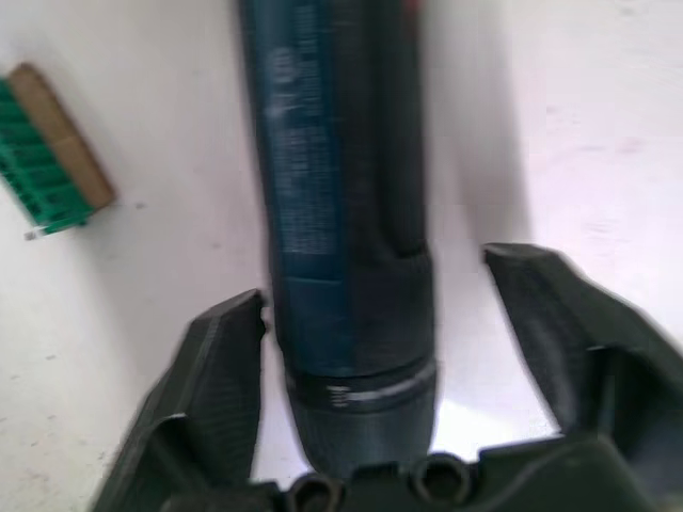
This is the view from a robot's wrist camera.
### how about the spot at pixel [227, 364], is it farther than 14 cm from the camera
no

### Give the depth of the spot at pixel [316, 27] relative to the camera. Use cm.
I'd estimate 7.2 cm.

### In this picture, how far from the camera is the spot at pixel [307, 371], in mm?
91 mm from the camera.

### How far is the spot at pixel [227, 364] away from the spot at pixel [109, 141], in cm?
My estimate is 7.9 cm.

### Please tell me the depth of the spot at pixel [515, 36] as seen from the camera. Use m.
The camera is 0.094 m from the spot at pixel [515, 36].

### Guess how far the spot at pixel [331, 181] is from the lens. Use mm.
Depth: 77 mm.

